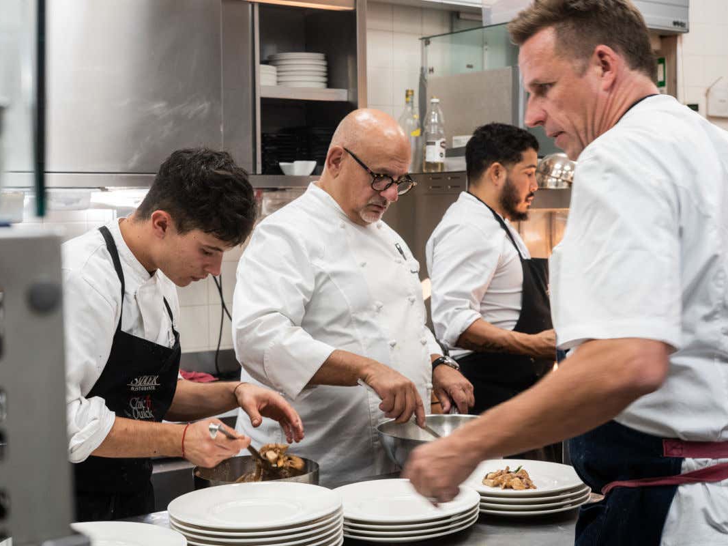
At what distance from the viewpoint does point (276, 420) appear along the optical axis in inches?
85.5

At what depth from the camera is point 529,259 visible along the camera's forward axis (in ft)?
12.1

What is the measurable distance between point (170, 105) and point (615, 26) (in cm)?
236

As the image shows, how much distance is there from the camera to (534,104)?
146 cm

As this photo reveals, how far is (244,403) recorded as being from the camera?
6.92ft

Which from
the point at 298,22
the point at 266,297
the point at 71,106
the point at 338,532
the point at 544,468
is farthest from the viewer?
the point at 298,22

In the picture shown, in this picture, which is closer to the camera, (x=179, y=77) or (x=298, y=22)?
(x=179, y=77)

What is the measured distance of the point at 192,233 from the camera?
78.3 inches

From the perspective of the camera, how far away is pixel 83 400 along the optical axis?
1699 millimetres

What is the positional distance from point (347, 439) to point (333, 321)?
0.35 metres

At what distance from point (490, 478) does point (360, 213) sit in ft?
3.43

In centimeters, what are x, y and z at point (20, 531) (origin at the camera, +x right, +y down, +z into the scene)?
(-20, 15, 48)

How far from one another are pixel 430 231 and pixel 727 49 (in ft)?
8.12

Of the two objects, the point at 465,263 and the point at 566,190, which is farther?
the point at 566,190

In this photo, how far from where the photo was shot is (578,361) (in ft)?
3.60

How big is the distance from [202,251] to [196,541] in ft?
2.47

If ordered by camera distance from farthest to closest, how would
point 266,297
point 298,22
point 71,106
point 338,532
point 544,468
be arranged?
point 298,22 → point 71,106 → point 266,297 → point 544,468 → point 338,532

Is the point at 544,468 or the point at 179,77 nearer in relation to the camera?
the point at 544,468

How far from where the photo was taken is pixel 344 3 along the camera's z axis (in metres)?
3.76

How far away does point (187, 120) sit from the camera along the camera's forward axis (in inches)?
135

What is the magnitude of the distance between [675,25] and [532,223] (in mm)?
1400

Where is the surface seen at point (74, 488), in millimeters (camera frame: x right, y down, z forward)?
(-663, 494, 1930)

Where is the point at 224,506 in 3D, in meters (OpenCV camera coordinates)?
(-0.27, 0.45, 1.63)
